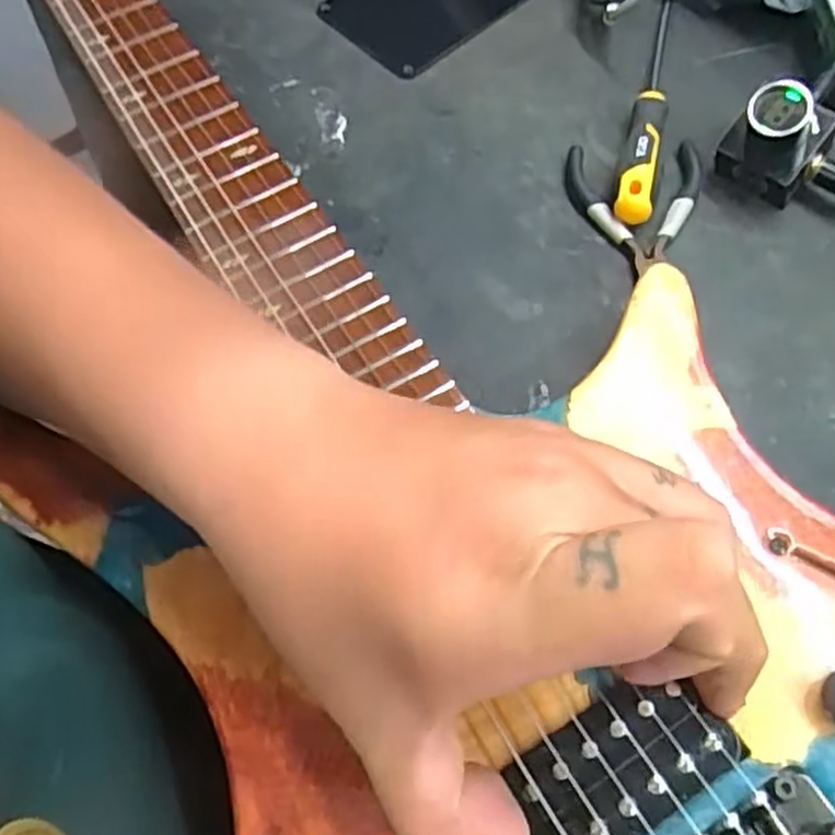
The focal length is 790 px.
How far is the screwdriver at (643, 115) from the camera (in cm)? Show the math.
Opposite edges: (665, 0), (628, 229)
Actual size across the line of sight ~ 11.9 cm
Apparent size = sqrt((665 - 628)**2 + (229 - 0)**2) = 232 px
Distance from the camera = focal length * actual size / apparent size = 790 * 11.9 / 232 = 40.5 cm
